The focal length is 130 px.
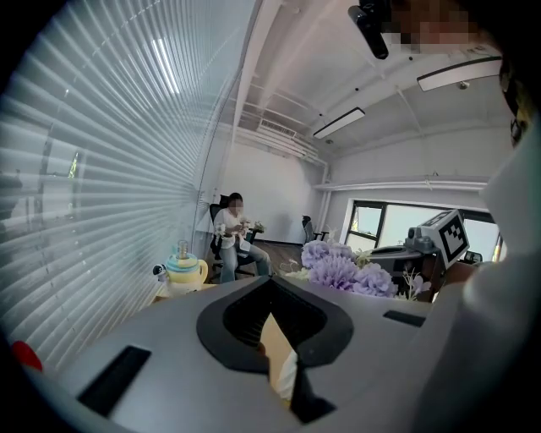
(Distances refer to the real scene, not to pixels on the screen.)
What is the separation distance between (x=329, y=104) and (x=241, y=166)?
2.608 m

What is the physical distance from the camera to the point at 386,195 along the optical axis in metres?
2.343

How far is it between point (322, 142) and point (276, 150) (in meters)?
1.408

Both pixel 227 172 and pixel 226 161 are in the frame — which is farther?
pixel 227 172

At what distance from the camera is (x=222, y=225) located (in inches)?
49.01

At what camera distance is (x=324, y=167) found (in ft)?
12.524

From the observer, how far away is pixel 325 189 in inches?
147.18

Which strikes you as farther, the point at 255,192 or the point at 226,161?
the point at 255,192

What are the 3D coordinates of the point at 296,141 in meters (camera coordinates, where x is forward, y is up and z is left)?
(3.185, 2.018, -0.714)

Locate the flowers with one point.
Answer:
[341, 271]

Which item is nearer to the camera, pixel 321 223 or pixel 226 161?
pixel 226 161

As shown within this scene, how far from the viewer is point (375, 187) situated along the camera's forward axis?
7.663 ft

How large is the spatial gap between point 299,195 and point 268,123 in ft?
7.471

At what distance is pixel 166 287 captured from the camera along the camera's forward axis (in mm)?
266

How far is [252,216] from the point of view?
3550 mm

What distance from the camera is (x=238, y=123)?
9.912 ft

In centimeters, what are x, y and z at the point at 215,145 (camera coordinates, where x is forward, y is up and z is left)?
(103.3, 64.4, 50.7)

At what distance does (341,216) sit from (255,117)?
11.879 feet
